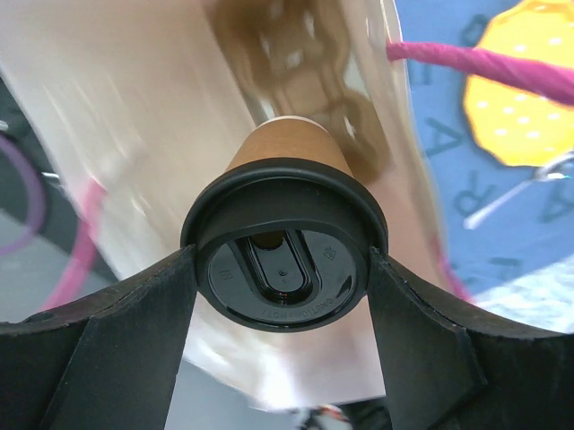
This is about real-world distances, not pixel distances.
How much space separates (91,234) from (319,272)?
12.76 inches

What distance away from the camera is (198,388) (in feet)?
1.46

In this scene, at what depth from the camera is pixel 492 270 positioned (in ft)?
1.63

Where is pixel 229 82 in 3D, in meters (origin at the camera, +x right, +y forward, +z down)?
(-0.060, 0.328, -0.122)

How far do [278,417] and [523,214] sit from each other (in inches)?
17.29

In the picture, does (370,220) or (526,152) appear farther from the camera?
(526,152)

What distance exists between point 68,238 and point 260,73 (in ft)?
0.88

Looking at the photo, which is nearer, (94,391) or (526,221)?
(94,391)

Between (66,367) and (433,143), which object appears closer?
(66,367)

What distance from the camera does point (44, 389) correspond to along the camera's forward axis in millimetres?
60

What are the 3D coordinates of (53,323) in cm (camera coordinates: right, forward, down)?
(-4.7, 6.8, 2.2)

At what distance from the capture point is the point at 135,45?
293 millimetres

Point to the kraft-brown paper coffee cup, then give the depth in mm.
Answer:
[285,148], 155 mm

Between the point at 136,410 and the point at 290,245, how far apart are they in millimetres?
73

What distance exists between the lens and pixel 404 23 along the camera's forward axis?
1.296 ft

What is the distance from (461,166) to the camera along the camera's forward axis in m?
0.45

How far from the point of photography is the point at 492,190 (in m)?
0.47

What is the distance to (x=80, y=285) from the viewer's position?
1.272 ft
